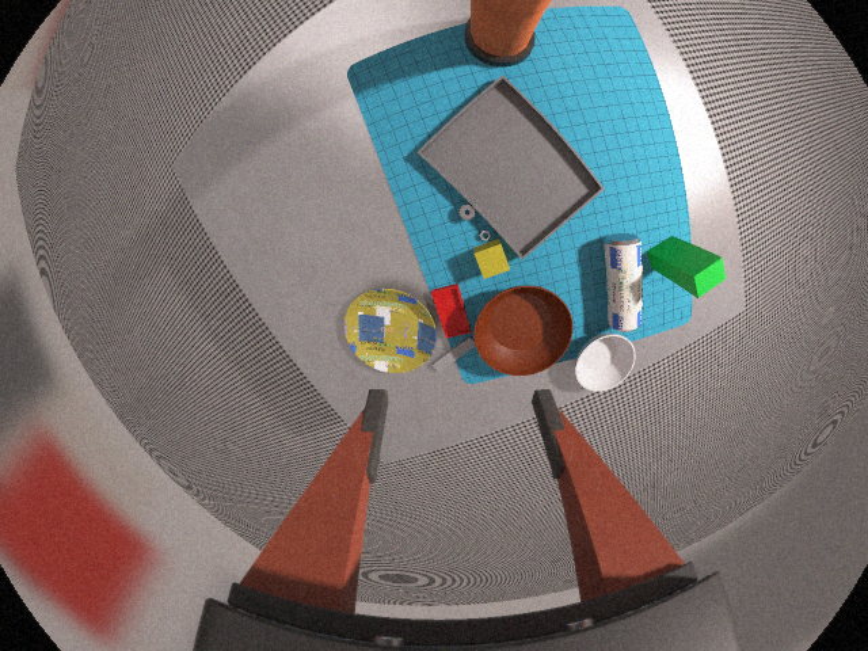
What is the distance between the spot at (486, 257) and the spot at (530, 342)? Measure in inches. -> 6.3
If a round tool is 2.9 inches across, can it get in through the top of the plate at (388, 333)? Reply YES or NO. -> YES
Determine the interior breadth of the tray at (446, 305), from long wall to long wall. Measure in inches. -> 1.3
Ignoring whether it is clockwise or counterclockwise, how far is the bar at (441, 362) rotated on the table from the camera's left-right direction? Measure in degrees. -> 44
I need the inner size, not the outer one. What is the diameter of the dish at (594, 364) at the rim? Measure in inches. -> 4.0
